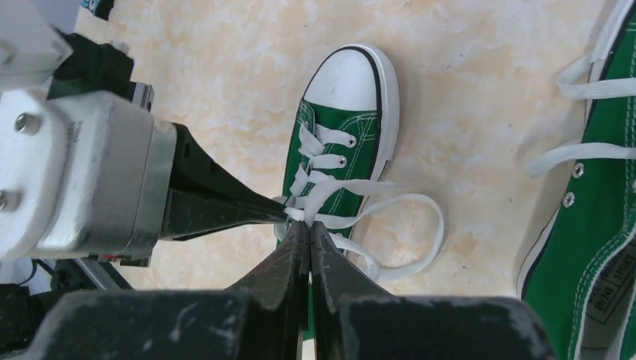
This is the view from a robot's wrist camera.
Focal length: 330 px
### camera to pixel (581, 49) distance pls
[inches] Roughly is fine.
Somewhere near 8 inches.

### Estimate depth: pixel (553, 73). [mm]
Approximately 223 millimetres.

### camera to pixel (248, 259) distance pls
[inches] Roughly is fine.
Looks like 14 inches.

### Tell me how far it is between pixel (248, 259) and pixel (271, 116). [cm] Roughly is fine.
16 centimetres

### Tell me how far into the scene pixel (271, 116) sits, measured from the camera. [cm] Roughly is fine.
It's 34 centimetres away.

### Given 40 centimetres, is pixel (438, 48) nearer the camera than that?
yes

